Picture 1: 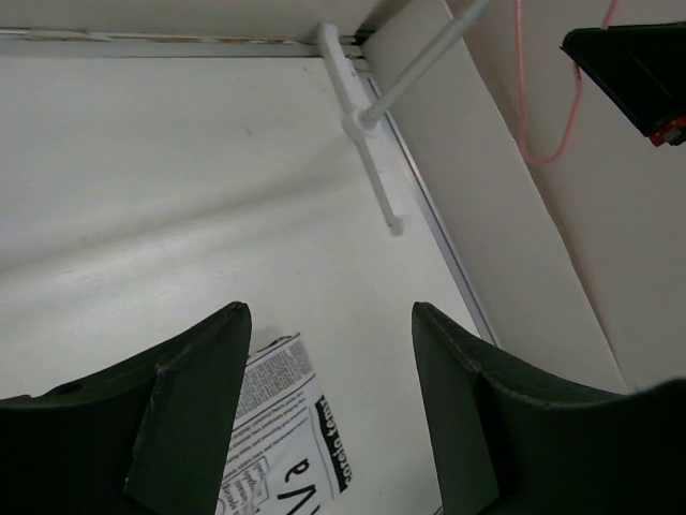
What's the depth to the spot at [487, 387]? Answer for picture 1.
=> 7.3 centimeters.
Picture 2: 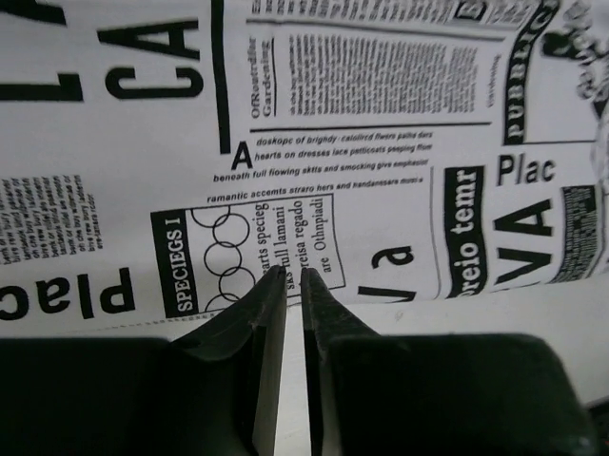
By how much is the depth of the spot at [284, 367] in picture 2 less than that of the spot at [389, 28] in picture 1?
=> 52.9 centimeters.
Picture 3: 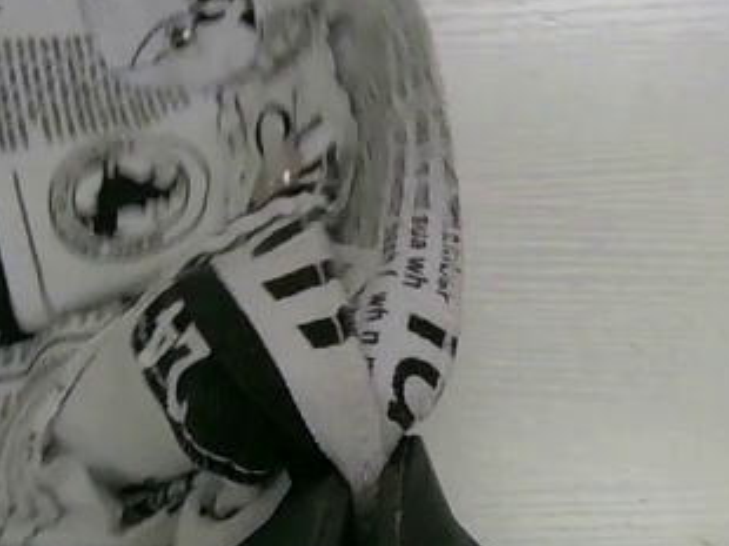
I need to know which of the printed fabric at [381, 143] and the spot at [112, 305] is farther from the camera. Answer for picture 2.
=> The printed fabric at [381, 143].
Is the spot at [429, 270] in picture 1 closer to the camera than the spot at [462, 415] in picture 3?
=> No.
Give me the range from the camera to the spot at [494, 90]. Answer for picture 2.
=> 23.7 centimeters.
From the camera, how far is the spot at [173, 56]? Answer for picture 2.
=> 17.0 centimeters.
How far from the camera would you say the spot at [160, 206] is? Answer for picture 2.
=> 18.4 centimeters.
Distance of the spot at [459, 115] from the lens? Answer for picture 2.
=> 22.9 centimeters.
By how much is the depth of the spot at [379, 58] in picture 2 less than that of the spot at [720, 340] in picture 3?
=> 11.8 centimeters.
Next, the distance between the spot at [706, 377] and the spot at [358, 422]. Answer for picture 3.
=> 23.0 centimeters.
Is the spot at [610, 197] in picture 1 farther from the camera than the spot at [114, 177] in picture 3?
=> Yes.
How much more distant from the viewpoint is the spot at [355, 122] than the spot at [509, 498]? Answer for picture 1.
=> 60.2 centimeters.
